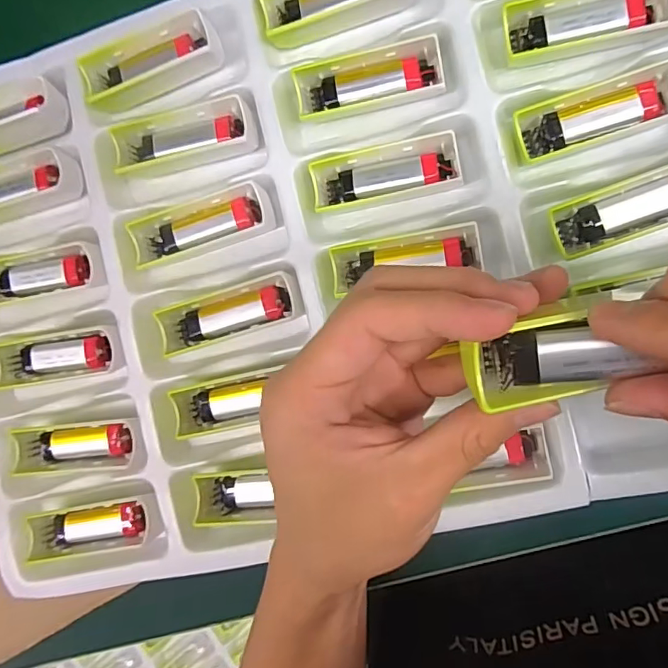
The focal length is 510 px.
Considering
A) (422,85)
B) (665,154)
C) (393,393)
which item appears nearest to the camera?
(393,393)

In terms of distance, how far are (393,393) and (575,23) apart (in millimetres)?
204

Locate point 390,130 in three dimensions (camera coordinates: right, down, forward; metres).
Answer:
(0.034, -0.118, 0.286)

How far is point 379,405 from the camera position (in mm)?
198

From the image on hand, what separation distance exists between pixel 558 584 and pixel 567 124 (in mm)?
269

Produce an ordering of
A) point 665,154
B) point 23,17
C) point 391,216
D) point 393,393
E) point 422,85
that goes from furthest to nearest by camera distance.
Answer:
1. point 23,17
2. point 391,216
3. point 422,85
4. point 665,154
5. point 393,393

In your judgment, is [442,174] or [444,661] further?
[444,661]

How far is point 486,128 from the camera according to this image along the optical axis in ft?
0.812

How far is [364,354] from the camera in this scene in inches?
6.19

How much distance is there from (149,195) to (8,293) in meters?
0.103

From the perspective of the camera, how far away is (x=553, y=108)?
0.237 metres

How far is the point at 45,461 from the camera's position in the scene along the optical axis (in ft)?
1.104

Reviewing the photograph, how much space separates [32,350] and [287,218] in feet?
0.585

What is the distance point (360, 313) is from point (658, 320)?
3.21 inches

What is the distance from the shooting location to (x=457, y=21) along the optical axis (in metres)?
0.244

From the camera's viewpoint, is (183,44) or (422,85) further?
(183,44)

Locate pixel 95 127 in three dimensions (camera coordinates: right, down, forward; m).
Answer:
(-0.137, -0.122, 0.310)

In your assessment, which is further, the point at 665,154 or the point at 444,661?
the point at 444,661

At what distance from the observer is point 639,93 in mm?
225

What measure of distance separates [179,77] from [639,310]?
0.932 ft

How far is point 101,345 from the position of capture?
1.052 feet

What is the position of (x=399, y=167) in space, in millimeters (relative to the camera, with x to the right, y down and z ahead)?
(36, -90, 265)

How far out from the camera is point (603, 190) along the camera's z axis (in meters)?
0.237
